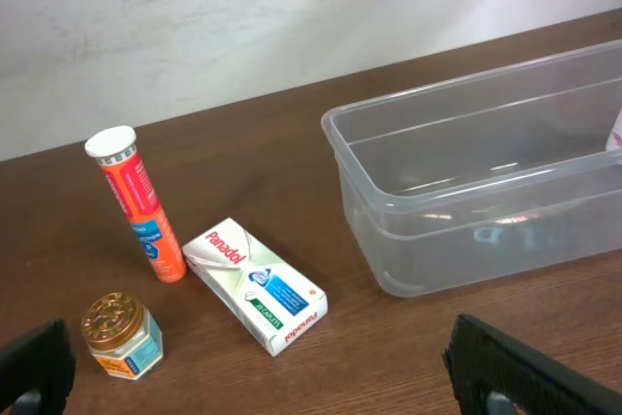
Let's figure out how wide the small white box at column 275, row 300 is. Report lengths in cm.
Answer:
5.1 centimetres wide.
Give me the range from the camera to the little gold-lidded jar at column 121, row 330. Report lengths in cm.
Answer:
Roughly 24.3 centimetres from the viewpoint.
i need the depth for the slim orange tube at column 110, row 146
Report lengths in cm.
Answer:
The camera is 25.5 centimetres from the slim orange tube at column 110, row 146.
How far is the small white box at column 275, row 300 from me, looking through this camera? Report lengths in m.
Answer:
0.267 metres or so.
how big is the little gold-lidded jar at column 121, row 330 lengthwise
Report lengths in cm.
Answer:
It's about 5.7 centimetres long.
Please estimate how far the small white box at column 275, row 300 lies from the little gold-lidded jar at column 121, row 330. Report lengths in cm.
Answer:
I get 10.1 centimetres.
